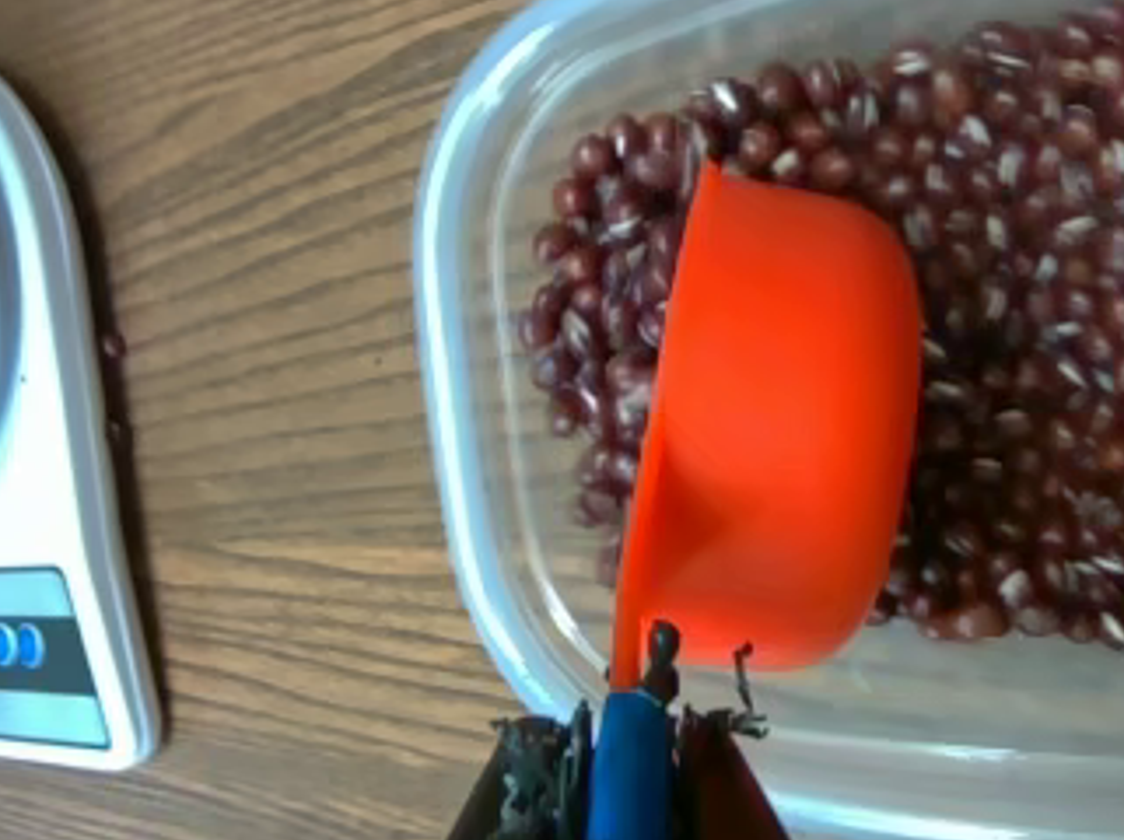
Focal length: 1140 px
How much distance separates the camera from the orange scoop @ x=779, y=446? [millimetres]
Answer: The camera is 122 millimetres from the orange scoop @ x=779, y=446.
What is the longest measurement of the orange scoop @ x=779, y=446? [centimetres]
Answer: It's 5.5 centimetres long.
